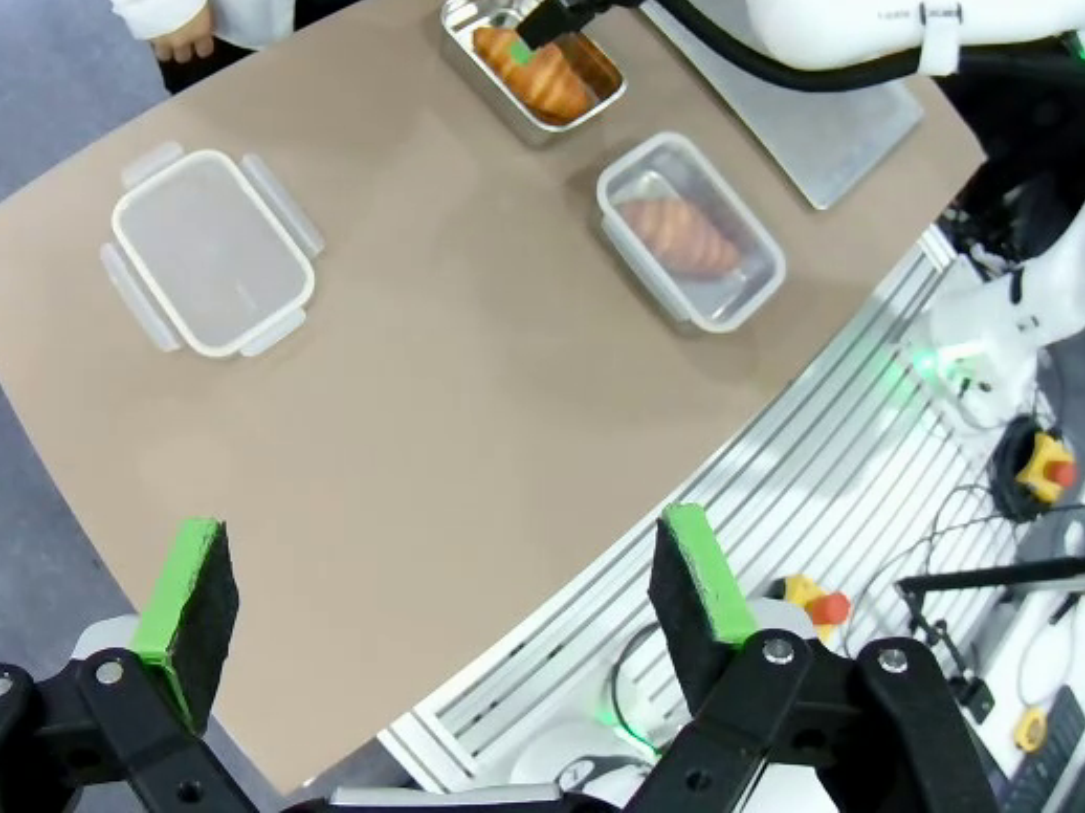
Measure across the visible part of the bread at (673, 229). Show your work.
Real size ~ 10.9 cm
Opposite edges: (643, 199), (719, 275)
Size in pixels = sqrt((719 - 643)**2 + (275 - 199)**2) = 107 px
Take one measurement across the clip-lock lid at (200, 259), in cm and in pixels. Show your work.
Real size ~ 13.4 cm
Opposite edges: (151, 294), (271, 210)
Size in pixels = sqrt((271 - 151)**2 + (294 - 210)**2) = 146 px
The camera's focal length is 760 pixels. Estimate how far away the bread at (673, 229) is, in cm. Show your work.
Distance = focal length * real size / size in pixels = 760 * 10.9 / 107 = 77.4 cm
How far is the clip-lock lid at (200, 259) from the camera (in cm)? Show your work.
Distance = focal length * real size / size in pixels = 760 * 13.4 / 146 = 69.8 cm
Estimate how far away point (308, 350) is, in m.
0.658
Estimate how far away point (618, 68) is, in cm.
74.6
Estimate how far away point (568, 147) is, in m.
0.765
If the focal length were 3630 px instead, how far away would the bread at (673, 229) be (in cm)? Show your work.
Distance = focal length * real size / size in pixels = 3630 * 10.9 / 107 = 369.8 cm
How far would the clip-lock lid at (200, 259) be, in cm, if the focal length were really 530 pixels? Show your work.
Distance = focal length * real size / size in pixels = 530 * 13.4 / 146 = 48.6 cm
